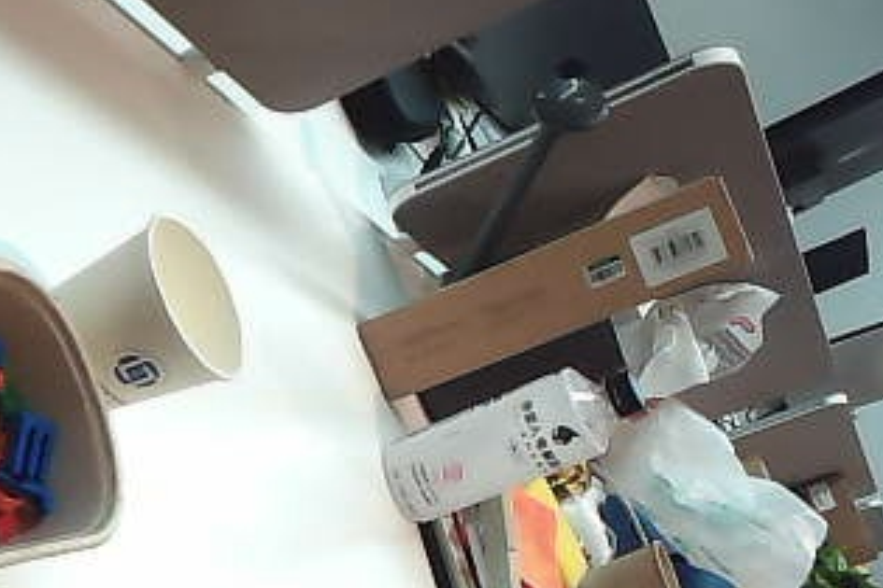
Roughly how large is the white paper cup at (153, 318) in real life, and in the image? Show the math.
Real size ≈ 6.4 cm
Endpoints: (118, 245), (187, 386)
Size in the image = √((187 − 118)² + (386 − 245)²) = 157 px
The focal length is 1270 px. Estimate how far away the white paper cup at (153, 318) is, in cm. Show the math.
Depth = focal length × real size ÷ size in the image = 1270 × 6.4 ÷ 157 = 51.8 cm
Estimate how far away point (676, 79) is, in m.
1.034
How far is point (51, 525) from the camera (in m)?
0.479
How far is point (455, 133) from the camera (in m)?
1.498
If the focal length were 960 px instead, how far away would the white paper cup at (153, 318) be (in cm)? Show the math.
Depth = focal length × real size ÷ size in the image = 960 × 6.4 ÷ 157 = 39.1 cm
